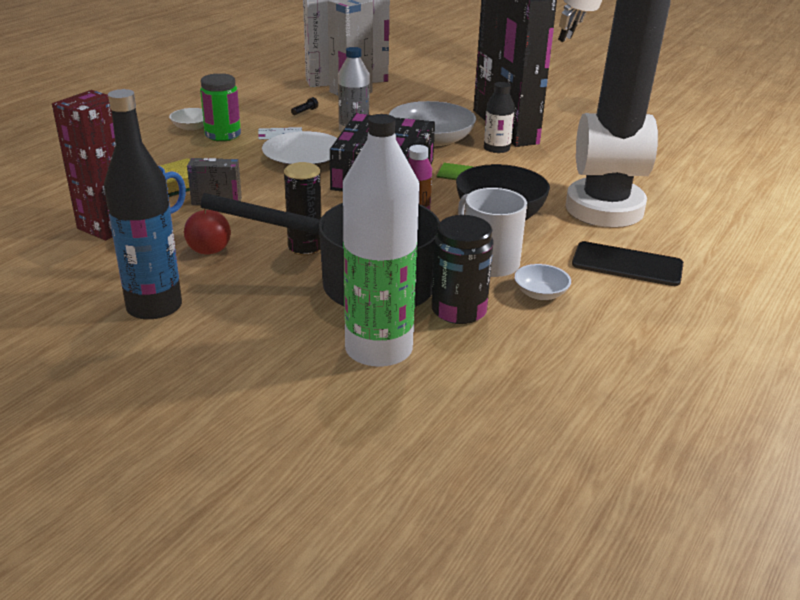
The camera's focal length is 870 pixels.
**Question:** In this picture, how far from the camera is the phone located at x=628, y=263? Measure in m.
**Answer:** I'd say 1.31 m.

**Question:** what is distance between the plate located at x=299, y=147 and the point at x=642, y=155
Measure in m.
**Answer:** Estimated: 0.65 m.

**Question:** nearer the camera? the plate located at x=299, y=147 or the point at x=624, y=186
**Answer:** It's the point at x=624, y=186.

**Question:** What's the distance from my viewpoint to the point at x=793, y=596? Measure in m.
**Answer:** Maybe 0.81 m.

**Question:** Which is nearest the camera out of the point at x=642, y=155 and the box located at x=349, y=32?
**Answer:** That would be the point at x=642, y=155.

**Question:** Find the difference in distance from the camera, the point at x=665, y=6 versus the point at x=404, y=311. Measure in m.
**Answer:** By about 0.18 m.

**Question:** I'd like the distance from the camera to the point at x=600, y=190. Measure in m.
**Answer:** It's 1.42 m away.

